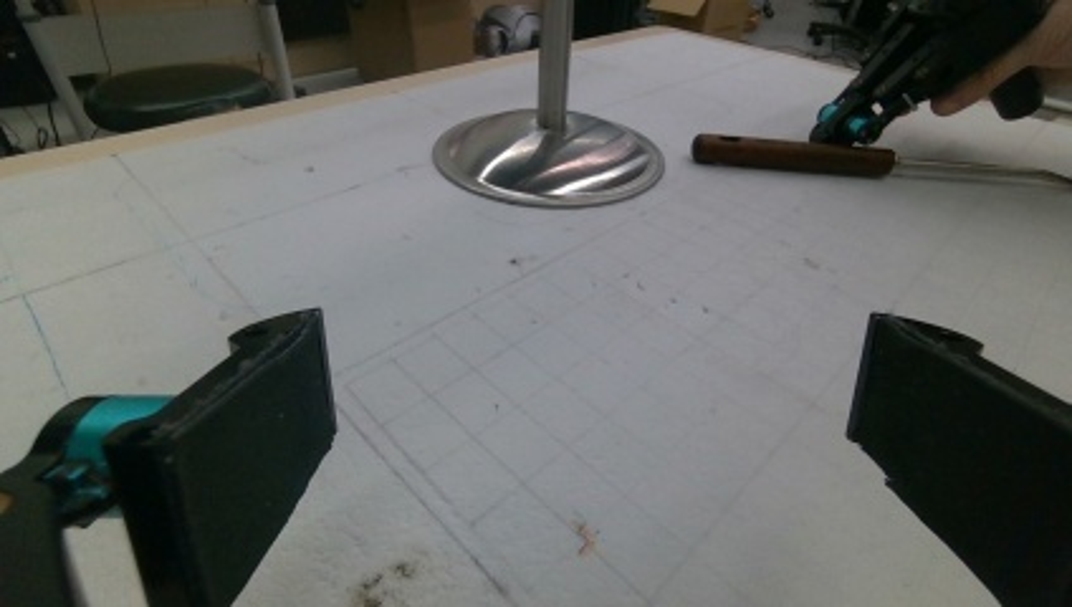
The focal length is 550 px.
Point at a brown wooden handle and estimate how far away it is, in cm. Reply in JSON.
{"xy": [774, 155], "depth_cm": 36.3}
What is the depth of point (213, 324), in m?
0.215
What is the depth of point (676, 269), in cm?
26.5
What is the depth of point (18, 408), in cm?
17.8
